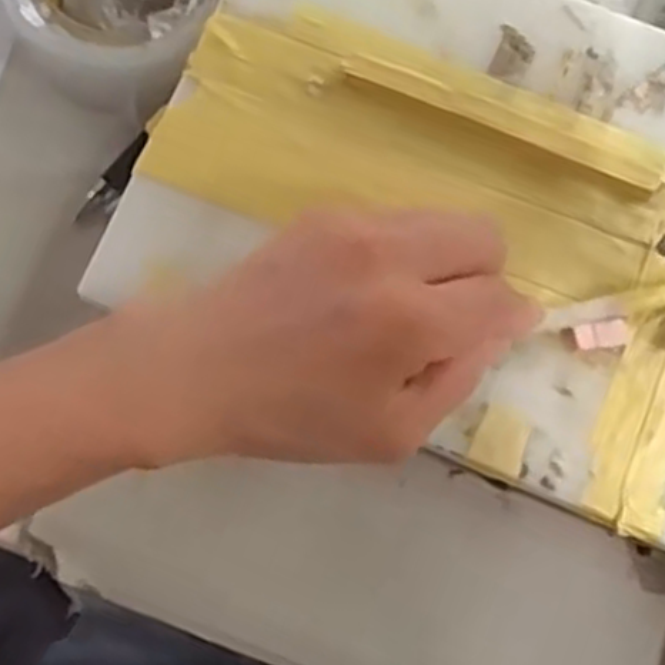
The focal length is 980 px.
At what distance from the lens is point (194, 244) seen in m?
0.38

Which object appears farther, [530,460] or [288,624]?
[288,624]

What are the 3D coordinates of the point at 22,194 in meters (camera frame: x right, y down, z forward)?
(-0.140, -0.062, 0.432)

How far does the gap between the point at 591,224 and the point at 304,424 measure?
150mm

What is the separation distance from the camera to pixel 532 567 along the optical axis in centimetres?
43.1

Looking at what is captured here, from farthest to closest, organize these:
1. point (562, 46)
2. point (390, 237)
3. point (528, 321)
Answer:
1. point (562, 46)
2. point (528, 321)
3. point (390, 237)

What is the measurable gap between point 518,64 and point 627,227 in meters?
0.08

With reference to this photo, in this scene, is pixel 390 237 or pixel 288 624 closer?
pixel 390 237

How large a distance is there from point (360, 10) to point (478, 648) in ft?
0.89

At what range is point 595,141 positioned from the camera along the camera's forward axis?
39.7 centimetres

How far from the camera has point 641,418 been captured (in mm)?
381

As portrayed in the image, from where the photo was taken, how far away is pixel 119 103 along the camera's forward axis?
41.6cm

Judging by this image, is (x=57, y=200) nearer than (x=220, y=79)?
No

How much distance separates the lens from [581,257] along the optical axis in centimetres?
39.1

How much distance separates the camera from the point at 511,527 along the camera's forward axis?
43.3 cm

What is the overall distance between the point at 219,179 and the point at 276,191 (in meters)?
0.02

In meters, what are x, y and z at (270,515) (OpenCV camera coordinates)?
(-0.027, 0.077, 0.422)

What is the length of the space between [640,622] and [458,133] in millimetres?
218

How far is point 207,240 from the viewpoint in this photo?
383 millimetres

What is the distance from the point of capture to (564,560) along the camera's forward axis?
432mm

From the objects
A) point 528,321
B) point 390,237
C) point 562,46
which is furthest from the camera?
point 562,46

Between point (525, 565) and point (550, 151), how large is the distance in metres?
0.17

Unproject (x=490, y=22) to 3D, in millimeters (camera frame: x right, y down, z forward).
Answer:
(66, -130, 405)
